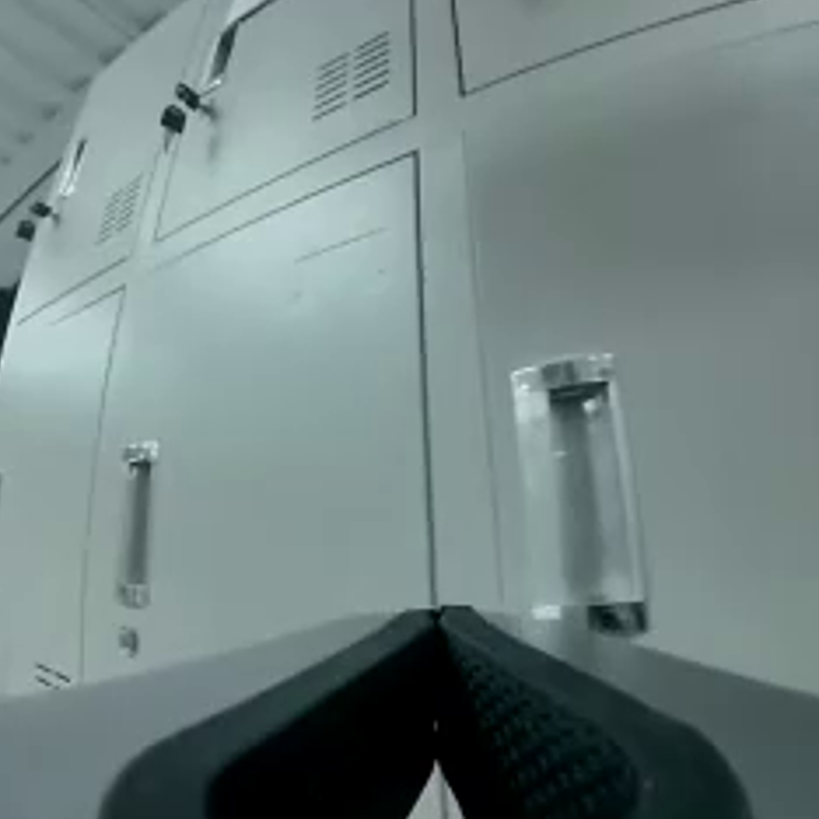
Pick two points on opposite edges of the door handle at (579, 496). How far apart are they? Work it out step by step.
True size ~ 4.2 cm
Endpoints: (524, 503), (632, 491)
Size in the image = sqrt((632 - 524)**2 + (503 - 491)**2) = 109 px
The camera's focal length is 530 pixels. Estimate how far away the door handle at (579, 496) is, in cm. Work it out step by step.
Depth = focal length * true size / size in the image = 530 * 4.2 / 109 = 20.4 cm
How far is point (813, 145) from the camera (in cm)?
19.1
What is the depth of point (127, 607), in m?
0.30
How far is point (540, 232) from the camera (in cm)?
24.2
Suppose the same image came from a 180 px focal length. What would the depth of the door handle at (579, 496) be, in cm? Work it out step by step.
Depth = focal length * true size / size in the image = 180 * 4.2 / 109 = 6.9 cm
